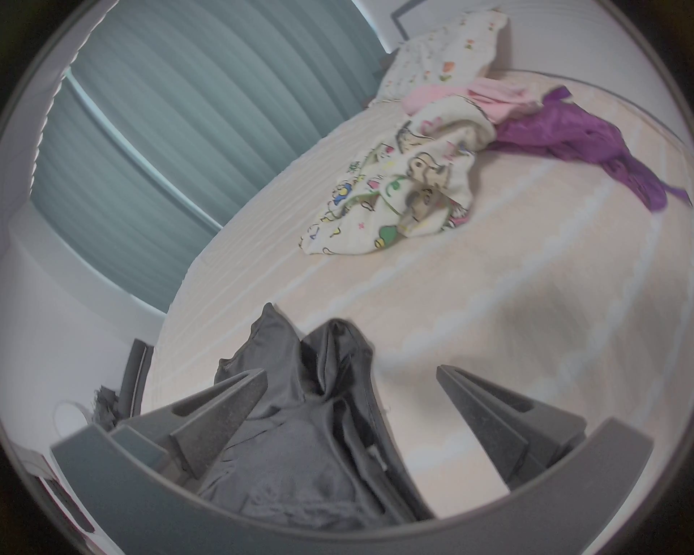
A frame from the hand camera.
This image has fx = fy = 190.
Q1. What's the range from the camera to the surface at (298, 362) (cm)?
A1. The depth is 16.1 centimeters.

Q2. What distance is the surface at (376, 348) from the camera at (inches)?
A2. Maybe 5.9 inches.

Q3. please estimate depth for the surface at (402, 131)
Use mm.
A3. Roughly 145 millimeters.

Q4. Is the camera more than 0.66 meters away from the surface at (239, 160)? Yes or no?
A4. yes

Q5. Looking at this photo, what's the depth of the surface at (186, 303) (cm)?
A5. Maybe 65.1 centimeters.

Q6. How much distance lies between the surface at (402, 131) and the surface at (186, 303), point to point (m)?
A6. Just about 0.932 meters.

